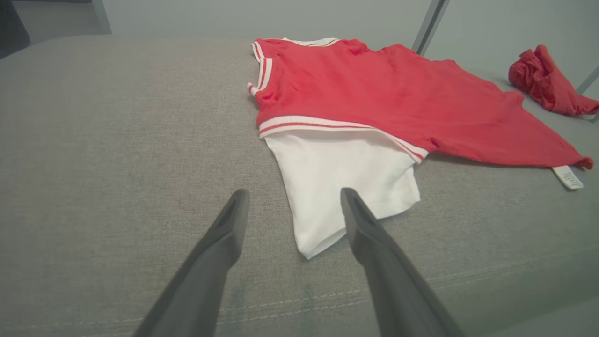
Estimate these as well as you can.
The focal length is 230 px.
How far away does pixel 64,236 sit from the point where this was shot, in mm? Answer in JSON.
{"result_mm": 138}
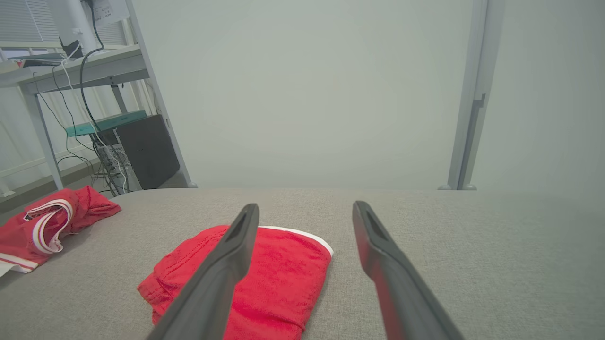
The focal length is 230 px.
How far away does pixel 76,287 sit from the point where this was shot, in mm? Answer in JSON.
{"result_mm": 298}
